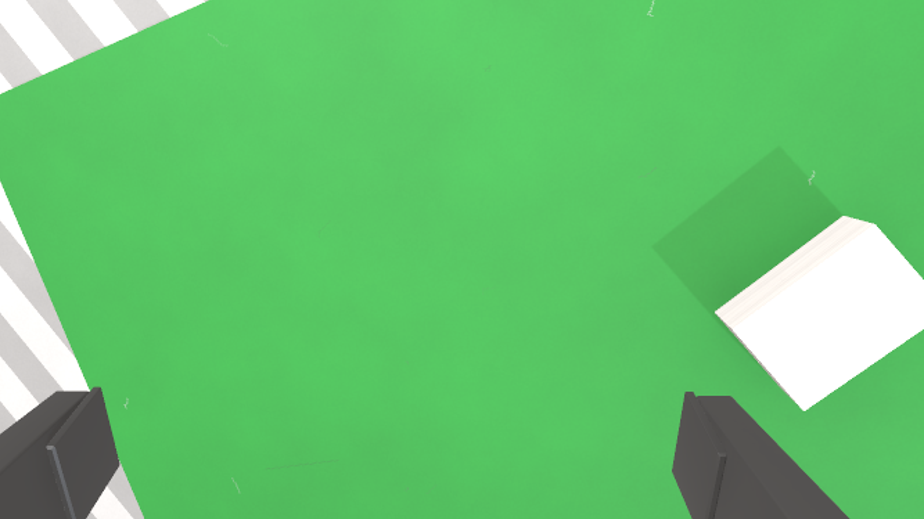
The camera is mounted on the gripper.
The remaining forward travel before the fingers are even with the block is 69 mm.
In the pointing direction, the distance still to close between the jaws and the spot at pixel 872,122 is 98 mm.
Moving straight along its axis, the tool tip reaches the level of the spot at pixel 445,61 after 116 mm.
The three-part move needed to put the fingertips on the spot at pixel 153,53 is 87 mm to the left, 44 mm up and 127 mm forward.
